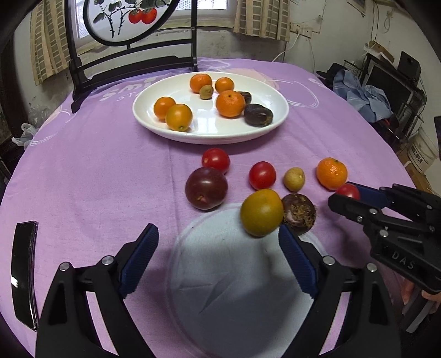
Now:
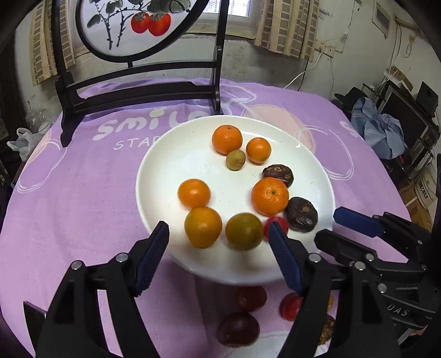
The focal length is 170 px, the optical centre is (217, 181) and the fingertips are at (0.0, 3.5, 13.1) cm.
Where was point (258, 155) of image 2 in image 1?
[223, 87]
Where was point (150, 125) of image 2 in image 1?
[145, 85]
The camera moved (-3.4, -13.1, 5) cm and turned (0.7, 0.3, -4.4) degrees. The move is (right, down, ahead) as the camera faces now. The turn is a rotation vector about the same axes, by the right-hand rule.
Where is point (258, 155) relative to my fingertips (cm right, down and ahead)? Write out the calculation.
Same point in image 1: (223, 87)
Lens distortion: too large to triangulate
Depth by eye ≈ 23.0 cm
Right of the camera ≈ 5.7 cm
Down from the camera ≈ -3.6 cm
From the fingertips = (right, down, depth) - fingertips = (5.7, -3.6, 23.0) - (0.0, 3.5, 13.1) = (5.7, -7.1, 9.9) cm
Between the fingers? no
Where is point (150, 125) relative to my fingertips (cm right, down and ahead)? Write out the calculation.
Same point in image 1: (145, 85)
Lens distortion: too large to triangulate
Depth by eye ≈ 28.1 cm
Right of the camera ≈ -12.3 cm
Down from the camera ≈ -10.3 cm
From the fingertips = (right, down, depth) - fingertips = (-12.3, -10.3, 28.1) - (0.0, 3.5, 13.1) = (-12.3, -13.8, 15.0) cm
Between the fingers? no
